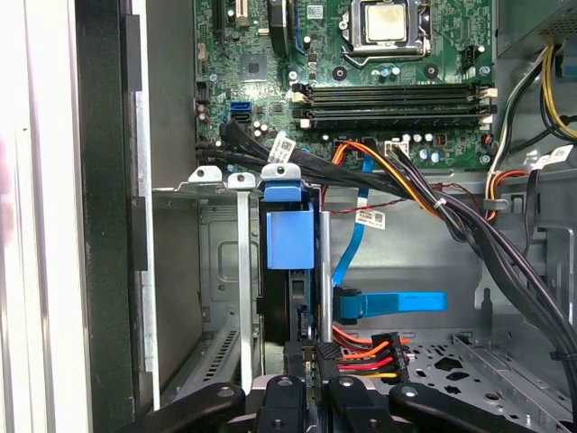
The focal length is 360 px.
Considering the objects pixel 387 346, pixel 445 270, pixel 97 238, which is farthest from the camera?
pixel 445 270

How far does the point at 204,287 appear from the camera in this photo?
31.7 centimetres

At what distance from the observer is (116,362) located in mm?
150

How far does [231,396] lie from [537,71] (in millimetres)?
325

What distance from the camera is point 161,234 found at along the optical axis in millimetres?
220

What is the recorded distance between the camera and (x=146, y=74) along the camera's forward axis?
152mm

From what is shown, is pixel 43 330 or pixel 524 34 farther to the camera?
pixel 43 330

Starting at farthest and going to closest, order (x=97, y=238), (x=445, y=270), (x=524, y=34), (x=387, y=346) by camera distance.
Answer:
(x=445, y=270), (x=524, y=34), (x=387, y=346), (x=97, y=238)

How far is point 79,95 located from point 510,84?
1.059 ft

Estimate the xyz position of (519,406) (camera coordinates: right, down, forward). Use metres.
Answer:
(0.137, 0.109, 0.208)

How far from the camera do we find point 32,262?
0.332 m

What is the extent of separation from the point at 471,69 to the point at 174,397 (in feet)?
1.063

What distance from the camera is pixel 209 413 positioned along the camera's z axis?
0.097 meters

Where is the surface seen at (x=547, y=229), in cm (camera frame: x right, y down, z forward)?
(17.3, 0.5, 23.4)

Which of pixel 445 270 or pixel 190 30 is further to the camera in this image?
pixel 445 270

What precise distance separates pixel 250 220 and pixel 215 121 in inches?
6.40

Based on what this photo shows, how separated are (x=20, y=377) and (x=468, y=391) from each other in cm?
38.8

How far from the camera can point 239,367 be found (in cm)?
23.7

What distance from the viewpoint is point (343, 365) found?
165 millimetres

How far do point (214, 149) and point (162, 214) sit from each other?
6.8cm

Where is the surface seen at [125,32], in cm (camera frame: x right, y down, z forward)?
(-6.8, -7.9, 14.9)

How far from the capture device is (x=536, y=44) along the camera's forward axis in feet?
0.906
